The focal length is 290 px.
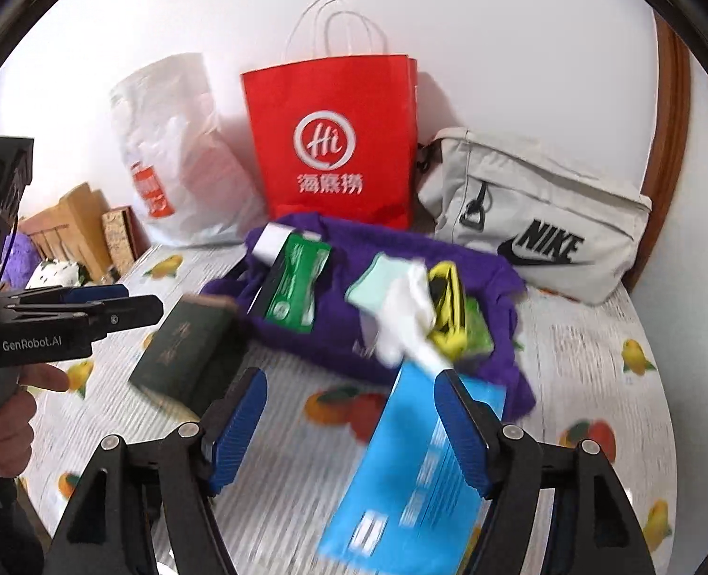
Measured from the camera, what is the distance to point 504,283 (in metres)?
0.31

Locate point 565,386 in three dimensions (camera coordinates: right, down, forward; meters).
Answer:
(0.227, 0.103, 0.238)

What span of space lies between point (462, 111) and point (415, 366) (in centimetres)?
40.5

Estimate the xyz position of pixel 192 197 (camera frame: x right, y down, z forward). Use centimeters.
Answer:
(-23.7, -13.4, 36.7)

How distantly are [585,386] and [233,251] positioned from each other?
52.7cm

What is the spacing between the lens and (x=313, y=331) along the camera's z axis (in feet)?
1.02

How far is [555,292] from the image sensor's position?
343mm

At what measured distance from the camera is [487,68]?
1.054 feet

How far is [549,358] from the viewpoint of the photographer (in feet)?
0.87

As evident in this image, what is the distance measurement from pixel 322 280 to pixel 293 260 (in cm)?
4.5

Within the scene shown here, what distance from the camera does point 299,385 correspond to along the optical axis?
26.7cm

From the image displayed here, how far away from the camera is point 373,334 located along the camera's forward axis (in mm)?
300

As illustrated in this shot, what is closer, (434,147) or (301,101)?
(301,101)

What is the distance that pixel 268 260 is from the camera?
0.37 metres

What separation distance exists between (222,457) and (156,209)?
457 millimetres

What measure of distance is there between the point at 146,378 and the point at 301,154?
1.106 feet

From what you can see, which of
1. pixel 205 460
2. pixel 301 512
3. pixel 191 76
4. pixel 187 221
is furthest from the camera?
pixel 187 221

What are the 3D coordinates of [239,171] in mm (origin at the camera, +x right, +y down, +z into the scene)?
(-183, -189, 417)

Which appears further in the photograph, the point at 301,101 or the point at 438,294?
the point at 301,101

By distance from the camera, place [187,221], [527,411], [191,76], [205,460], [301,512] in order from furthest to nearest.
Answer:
[187,221] > [191,76] > [527,411] > [301,512] > [205,460]

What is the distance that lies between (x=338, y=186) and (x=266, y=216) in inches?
6.16

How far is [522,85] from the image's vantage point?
0.32m

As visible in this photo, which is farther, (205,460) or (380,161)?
(380,161)
